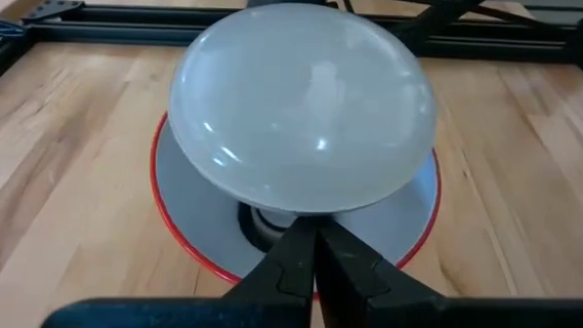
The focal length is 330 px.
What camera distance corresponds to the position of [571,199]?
0.974 ft

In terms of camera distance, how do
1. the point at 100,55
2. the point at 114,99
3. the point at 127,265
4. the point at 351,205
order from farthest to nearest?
the point at 100,55
the point at 114,99
the point at 127,265
the point at 351,205

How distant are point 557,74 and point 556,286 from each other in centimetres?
31.1

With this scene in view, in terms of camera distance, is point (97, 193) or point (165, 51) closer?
point (97, 193)

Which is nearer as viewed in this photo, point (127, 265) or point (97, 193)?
point (127, 265)

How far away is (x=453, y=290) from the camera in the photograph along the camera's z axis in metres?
0.239

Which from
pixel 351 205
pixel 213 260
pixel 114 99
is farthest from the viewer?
pixel 114 99

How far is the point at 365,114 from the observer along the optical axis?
0.110 metres

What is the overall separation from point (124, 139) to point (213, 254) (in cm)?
25.2

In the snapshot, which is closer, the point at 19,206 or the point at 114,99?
the point at 19,206

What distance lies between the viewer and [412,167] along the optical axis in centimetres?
10.7

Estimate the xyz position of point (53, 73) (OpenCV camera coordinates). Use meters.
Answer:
(-0.293, -0.112, 0.401)

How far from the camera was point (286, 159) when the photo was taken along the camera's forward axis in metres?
0.101

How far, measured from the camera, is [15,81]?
1.272 ft

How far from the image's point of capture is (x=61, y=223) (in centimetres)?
26.3

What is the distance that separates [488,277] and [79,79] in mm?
466

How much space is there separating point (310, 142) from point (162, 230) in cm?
20.3

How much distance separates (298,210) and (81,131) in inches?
12.83

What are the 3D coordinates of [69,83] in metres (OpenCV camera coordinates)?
(-0.265, -0.096, 0.387)

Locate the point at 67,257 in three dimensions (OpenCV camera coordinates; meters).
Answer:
(-0.170, 0.071, 0.244)

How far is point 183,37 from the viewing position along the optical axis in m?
0.445

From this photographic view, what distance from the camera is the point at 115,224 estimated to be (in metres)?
0.264
